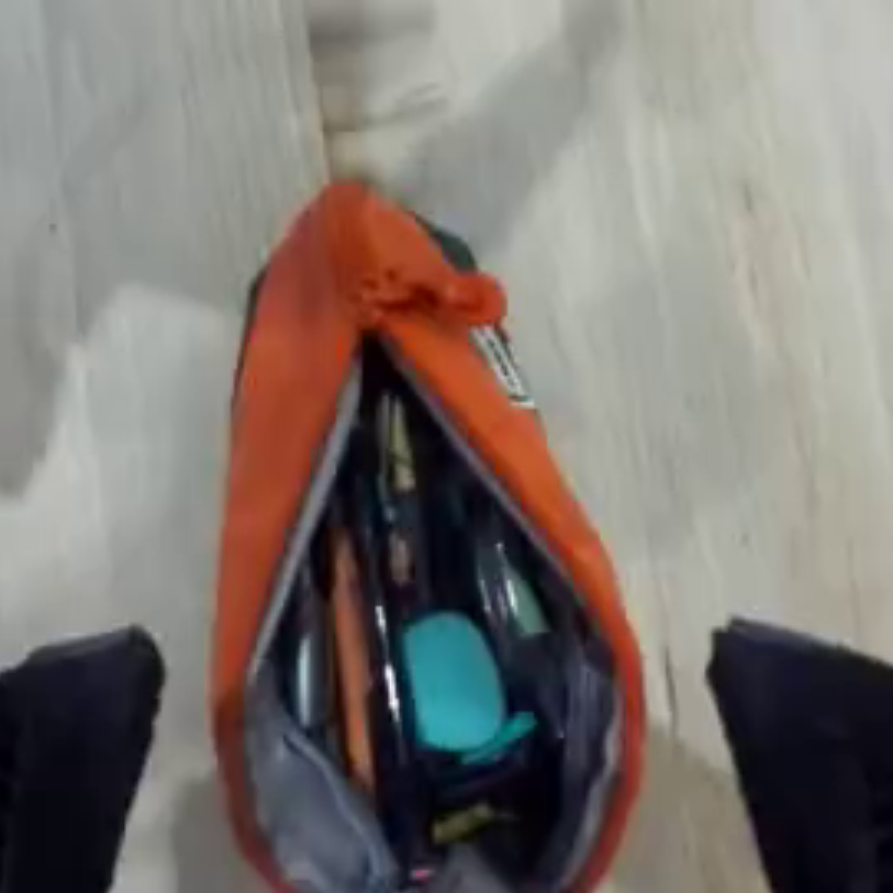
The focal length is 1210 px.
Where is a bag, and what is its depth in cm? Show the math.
Position in the image: (426, 663)
Opposite edges: (371, 193), (447, 884)
Apparent span = √((447 − 371)² + (884 − 193)²) = 695 px
Real span ≈ 21.3 cm
Depth = focal length × real span ÷ apparent span = 1210 × 21.3 ÷ 695 = 37.1 cm
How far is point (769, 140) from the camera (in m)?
0.430
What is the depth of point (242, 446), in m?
0.356
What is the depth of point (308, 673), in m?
0.360
